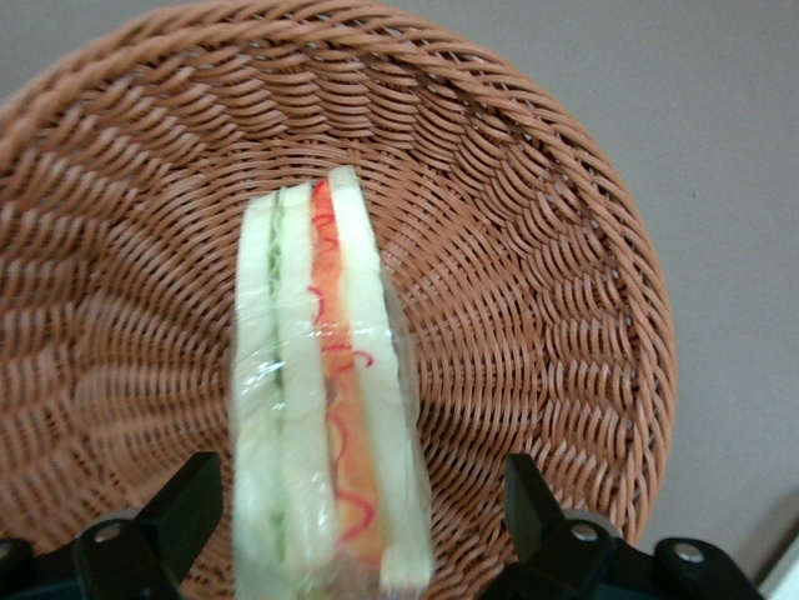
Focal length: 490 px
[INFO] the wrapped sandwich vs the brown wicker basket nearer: wrapped sandwich
